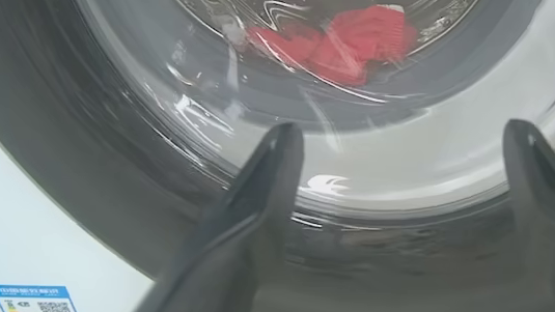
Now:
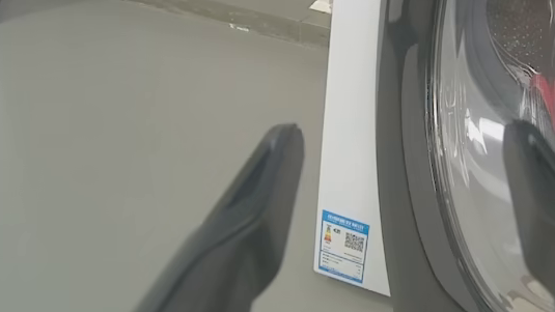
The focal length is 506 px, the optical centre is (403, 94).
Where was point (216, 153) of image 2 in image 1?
out of view
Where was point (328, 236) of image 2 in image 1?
out of view
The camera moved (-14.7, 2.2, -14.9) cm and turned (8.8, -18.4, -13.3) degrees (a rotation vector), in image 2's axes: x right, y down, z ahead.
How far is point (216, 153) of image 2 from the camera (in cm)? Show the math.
Same point in image 1: out of view, so can't triangulate
Depth ≈ 100.0 cm
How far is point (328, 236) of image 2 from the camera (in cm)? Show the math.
Same point in image 1: out of view, so can't triangulate
Depth ≈ 68.8 cm
